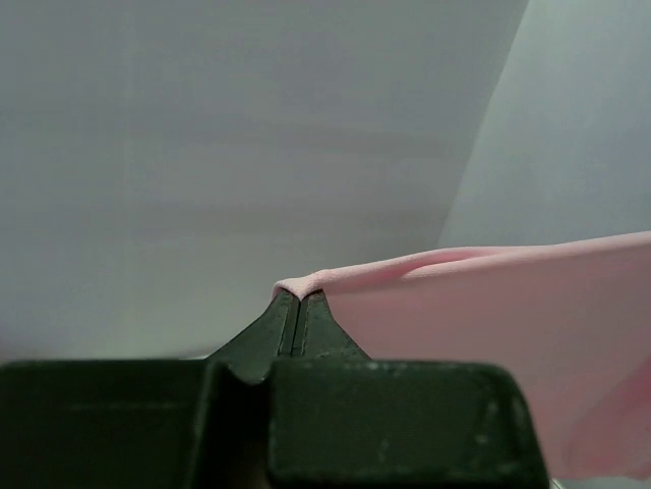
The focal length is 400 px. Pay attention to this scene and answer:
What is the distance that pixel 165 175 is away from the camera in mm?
724

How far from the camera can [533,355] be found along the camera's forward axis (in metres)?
0.231

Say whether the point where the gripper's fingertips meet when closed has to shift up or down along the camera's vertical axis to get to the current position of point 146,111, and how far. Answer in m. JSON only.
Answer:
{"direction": "up", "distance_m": 0.244}

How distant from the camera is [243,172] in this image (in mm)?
791

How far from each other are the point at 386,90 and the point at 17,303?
823 mm

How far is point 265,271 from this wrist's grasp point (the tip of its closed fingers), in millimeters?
794

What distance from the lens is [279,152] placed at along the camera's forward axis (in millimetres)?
804

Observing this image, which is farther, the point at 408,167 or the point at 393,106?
the point at 408,167

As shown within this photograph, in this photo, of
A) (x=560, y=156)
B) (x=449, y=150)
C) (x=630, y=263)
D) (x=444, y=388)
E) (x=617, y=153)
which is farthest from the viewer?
(x=449, y=150)

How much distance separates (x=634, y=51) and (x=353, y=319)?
89.4cm

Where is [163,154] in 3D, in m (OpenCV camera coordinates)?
(-0.274, -0.166, 0.704)

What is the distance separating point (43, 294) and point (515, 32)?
3.788ft

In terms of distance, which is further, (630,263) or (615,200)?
(615,200)

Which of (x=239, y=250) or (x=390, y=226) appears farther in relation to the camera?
(x=390, y=226)

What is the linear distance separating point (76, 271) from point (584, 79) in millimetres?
1075

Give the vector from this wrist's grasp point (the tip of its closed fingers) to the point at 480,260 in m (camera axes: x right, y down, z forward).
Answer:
(0.086, -0.011, 0.048)

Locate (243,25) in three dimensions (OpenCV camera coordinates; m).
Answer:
(-0.124, -0.371, 0.663)

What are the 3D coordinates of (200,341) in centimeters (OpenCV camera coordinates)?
(-27.7, 22.1, 94.4)

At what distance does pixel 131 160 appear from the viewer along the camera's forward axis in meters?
0.686

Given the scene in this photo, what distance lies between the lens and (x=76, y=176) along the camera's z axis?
659mm

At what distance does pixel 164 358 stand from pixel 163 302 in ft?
0.517

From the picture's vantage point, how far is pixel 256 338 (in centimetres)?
9.1

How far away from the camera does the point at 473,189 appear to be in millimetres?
1061

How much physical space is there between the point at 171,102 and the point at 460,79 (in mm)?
647

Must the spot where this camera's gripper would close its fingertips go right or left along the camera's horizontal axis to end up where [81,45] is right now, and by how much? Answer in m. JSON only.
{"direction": "left", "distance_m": 0.340}

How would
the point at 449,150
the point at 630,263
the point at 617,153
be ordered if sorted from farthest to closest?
the point at 449,150, the point at 617,153, the point at 630,263

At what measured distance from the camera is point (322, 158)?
85.7 centimetres
